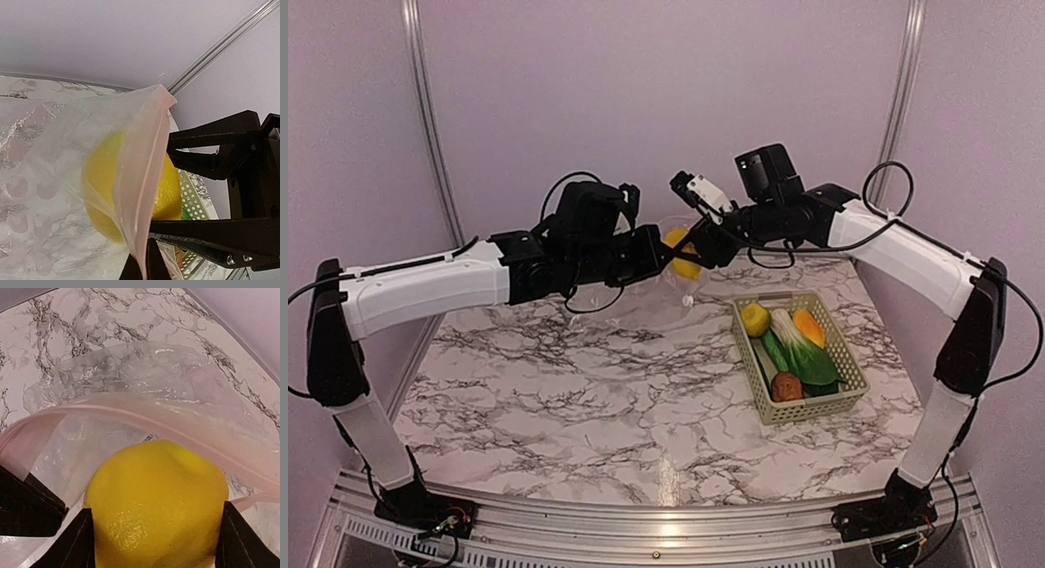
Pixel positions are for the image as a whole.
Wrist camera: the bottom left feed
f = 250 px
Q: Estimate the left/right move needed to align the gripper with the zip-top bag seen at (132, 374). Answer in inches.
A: Left by 1.1 inches
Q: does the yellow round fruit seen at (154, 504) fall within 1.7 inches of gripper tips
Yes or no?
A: Yes
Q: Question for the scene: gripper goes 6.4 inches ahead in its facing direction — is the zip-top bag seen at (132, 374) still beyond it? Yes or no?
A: Yes
